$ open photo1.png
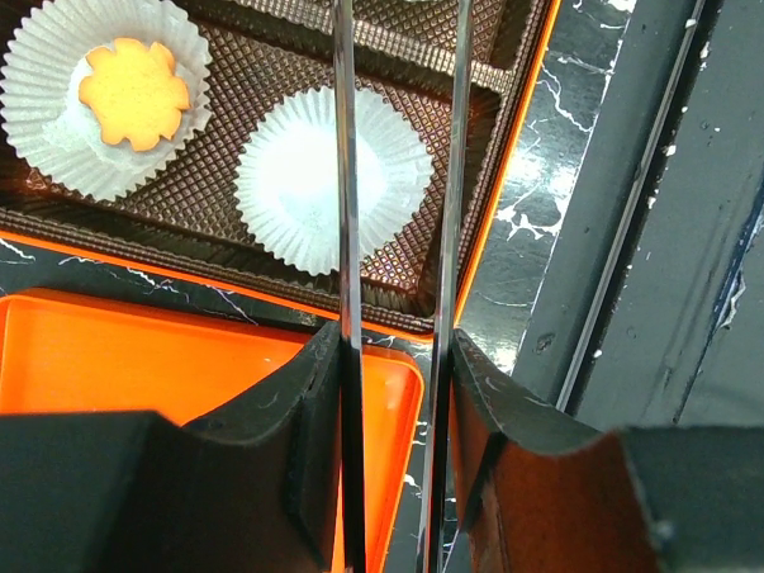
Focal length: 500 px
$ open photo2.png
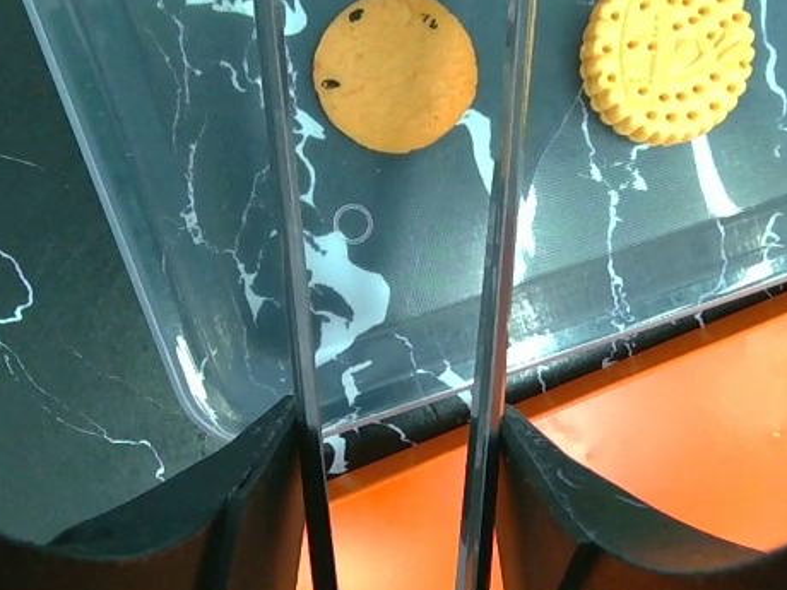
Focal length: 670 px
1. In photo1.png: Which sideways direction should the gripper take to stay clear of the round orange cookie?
right
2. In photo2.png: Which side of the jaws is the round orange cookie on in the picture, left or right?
right
